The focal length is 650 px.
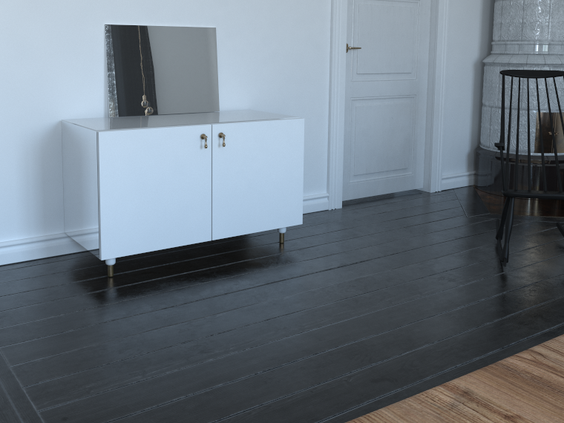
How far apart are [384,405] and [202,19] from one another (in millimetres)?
2473

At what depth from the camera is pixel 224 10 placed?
3.82m

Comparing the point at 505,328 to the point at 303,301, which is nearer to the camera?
the point at 505,328

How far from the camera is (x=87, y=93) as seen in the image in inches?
136

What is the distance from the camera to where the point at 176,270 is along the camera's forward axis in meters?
3.35

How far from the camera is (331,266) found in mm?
3468

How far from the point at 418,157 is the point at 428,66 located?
72 centimetres

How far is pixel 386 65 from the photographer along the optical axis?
477 cm

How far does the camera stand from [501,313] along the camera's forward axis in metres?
2.92

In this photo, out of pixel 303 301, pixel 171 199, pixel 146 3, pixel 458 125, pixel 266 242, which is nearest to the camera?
pixel 303 301

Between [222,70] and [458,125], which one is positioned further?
[458,125]

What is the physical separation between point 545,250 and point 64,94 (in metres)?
2.80

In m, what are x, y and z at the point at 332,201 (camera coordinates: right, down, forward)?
(0.35, -0.07, 4.62)

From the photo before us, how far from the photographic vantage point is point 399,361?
2.47 metres

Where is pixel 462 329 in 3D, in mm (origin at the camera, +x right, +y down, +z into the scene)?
(729, 472, 2751)

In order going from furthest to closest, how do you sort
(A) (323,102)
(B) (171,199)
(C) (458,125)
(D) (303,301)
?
1. (C) (458,125)
2. (A) (323,102)
3. (B) (171,199)
4. (D) (303,301)

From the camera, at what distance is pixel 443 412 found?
787 millimetres

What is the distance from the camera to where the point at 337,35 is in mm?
4337

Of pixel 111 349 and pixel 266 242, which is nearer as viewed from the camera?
pixel 111 349

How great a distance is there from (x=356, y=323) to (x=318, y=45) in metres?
2.18

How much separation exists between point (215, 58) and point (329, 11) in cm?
95

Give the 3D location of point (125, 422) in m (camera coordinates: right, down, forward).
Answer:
(-0.47, 0.63, 2.05)

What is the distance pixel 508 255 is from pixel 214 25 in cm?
208
